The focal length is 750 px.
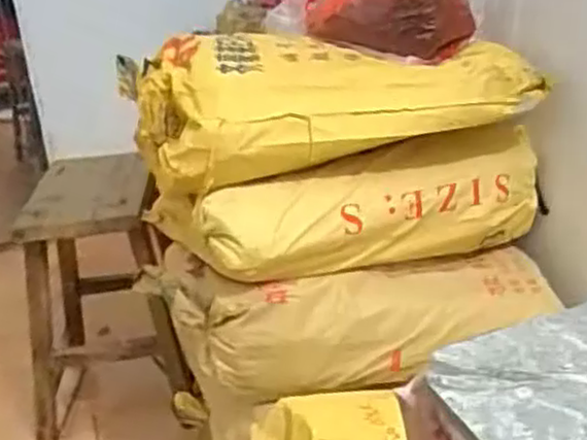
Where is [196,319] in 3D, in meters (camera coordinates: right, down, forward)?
(-0.148, 0.154, 1.203)

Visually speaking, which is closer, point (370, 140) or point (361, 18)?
point (370, 140)

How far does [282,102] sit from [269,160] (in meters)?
0.09

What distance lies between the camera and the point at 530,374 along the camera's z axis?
0.47 m

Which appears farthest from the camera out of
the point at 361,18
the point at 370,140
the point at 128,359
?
the point at 128,359

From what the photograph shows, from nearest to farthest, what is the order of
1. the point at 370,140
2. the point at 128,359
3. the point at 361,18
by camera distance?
the point at 370,140
the point at 361,18
the point at 128,359

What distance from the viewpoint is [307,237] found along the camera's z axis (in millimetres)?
1151

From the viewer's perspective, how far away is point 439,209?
1.22 meters

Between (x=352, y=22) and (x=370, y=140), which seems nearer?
(x=370, y=140)

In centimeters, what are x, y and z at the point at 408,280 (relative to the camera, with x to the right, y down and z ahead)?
(19.7, 10.2, 126.1)

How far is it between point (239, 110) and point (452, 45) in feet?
1.25

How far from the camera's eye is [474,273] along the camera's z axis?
1.30m

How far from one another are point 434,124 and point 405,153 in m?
0.12

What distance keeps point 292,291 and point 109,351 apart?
0.69m

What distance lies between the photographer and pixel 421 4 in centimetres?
117.0

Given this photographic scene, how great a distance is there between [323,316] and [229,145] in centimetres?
30.7

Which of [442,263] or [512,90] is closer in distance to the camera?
[512,90]

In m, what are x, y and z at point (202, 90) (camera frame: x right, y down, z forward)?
(-0.140, -0.205, 1.179)

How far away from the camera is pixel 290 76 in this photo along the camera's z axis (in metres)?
1.18

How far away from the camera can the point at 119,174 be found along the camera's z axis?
184.2 cm

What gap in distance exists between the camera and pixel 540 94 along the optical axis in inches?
48.33

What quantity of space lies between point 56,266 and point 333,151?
1.05m

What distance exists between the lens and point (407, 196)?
1.20 metres
